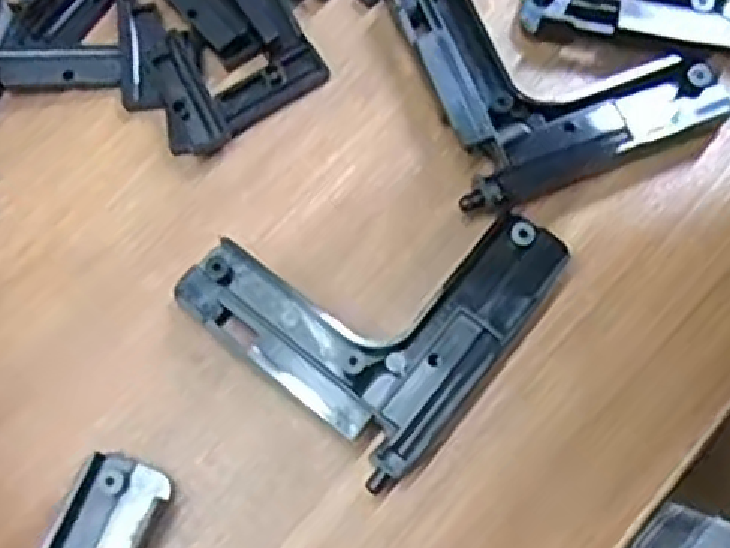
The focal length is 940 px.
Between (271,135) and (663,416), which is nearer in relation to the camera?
(663,416)

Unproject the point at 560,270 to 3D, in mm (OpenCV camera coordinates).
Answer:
(51, -1, 243)

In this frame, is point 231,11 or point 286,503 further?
point 231,11

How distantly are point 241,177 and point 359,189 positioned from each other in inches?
1.27

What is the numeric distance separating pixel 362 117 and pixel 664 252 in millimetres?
89

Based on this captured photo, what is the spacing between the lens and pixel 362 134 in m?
0.257

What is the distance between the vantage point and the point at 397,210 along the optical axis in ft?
0.825

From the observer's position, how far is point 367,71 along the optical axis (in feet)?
0.861

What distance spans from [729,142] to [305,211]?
4.61 inches

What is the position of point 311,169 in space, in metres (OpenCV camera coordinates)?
(-0.015, -0.028, 0.256)

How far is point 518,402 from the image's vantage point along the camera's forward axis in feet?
0.771

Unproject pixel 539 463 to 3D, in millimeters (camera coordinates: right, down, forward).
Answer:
(43, 47, 232)

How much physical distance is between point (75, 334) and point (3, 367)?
0.020 metres

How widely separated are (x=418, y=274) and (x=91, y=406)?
0.295 feet

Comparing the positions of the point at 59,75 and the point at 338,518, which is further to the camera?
the point at 59,75

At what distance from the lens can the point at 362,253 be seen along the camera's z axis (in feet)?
0.815

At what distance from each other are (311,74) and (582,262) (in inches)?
3.56

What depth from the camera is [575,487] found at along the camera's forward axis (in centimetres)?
23.0

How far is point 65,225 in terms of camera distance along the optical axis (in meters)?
0.251

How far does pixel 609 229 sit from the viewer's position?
0.806ft

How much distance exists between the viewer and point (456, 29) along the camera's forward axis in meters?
0.256
